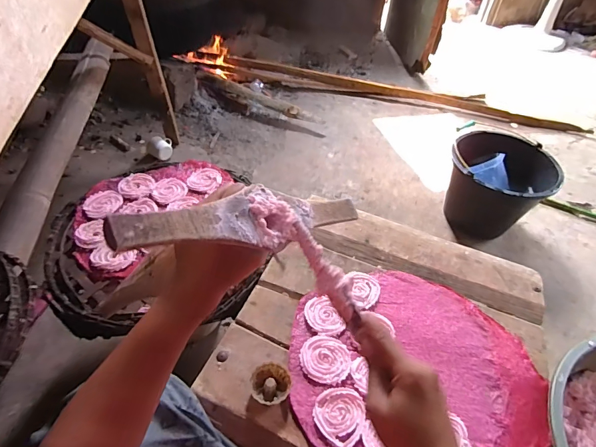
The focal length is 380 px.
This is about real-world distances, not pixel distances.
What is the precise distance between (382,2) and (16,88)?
8.353ft

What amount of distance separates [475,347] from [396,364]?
1.254 ft

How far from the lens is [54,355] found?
0.947 m

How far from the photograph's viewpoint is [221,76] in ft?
6.120

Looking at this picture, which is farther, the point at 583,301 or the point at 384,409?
the point at 583,301

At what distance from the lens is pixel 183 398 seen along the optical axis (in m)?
0.541

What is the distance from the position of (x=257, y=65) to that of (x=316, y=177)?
3.026 feet

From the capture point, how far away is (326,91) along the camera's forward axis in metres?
1.925

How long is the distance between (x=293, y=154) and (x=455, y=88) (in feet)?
3.597

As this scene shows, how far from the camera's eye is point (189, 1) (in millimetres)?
1737

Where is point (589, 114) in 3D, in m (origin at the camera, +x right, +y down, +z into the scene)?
(1.449, -0.544, 1.882)

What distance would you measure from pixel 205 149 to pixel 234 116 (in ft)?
1.035

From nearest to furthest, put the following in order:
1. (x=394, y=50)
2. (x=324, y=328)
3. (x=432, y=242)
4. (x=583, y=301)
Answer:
(x=324, y=328), (x=432, y=242), (x=583, y=301), (x=394, y=50)

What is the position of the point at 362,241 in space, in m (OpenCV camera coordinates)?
(0.135, 0.038, 0.795)

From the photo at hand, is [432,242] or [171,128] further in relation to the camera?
[171,128]

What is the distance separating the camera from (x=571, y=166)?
62.87 inches

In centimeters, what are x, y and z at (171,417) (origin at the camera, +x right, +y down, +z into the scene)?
(-16.5, 25.3, 49.4)

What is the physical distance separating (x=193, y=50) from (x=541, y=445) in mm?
2035

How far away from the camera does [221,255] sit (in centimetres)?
36.6

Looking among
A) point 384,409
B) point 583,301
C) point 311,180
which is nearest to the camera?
point 384,409

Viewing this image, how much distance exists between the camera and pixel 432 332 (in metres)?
0.652

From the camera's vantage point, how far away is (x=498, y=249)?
126.2cm

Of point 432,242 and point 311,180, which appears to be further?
point 311,180
